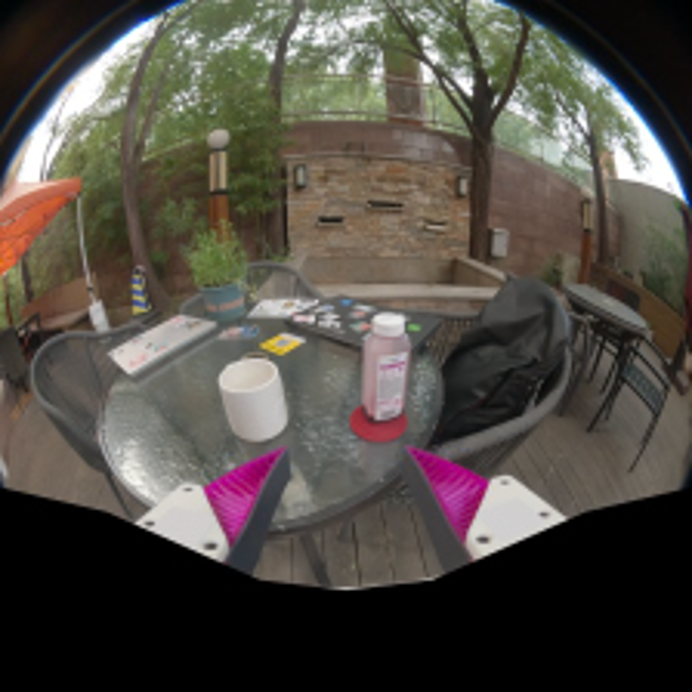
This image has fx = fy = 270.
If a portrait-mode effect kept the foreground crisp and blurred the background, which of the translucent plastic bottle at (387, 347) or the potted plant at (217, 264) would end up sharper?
the translucent plastic bottle
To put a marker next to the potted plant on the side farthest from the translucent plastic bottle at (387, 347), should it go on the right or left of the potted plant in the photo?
left
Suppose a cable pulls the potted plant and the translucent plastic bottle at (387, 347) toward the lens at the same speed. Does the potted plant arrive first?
no
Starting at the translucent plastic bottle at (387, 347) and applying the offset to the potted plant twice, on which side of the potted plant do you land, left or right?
left
